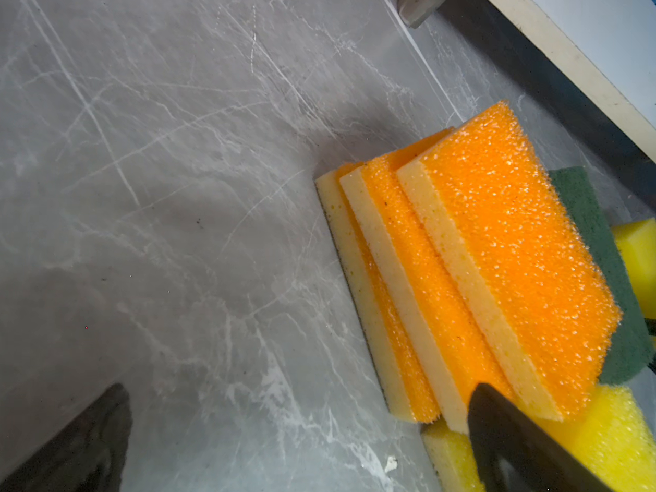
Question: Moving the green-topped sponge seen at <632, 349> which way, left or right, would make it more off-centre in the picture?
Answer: right

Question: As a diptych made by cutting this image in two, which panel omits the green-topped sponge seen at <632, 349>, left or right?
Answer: left

